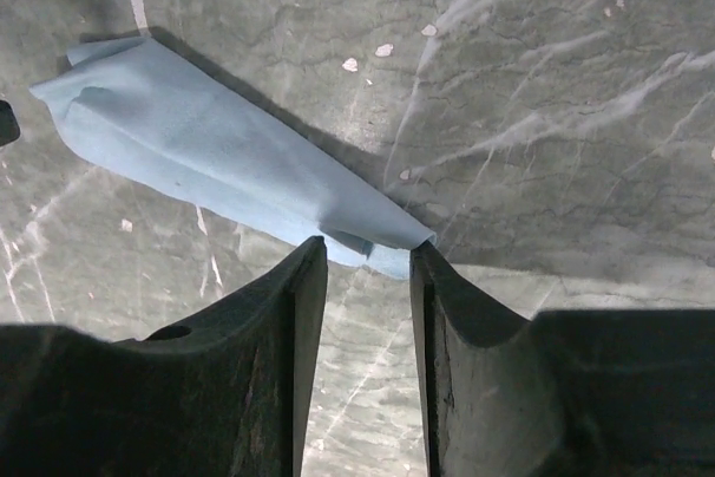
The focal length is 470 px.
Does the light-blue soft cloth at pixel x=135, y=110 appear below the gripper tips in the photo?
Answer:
No.
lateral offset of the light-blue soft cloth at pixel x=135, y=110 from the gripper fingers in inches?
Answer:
Centering the tool tip on the light-blue soft cloth calls for a sideways translation of 3.0 inches left.
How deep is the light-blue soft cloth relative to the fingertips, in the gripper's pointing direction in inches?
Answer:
Depth-wise, along the approach, the light-blue soft cloth lies in front of the fingers by 1.1 inches.
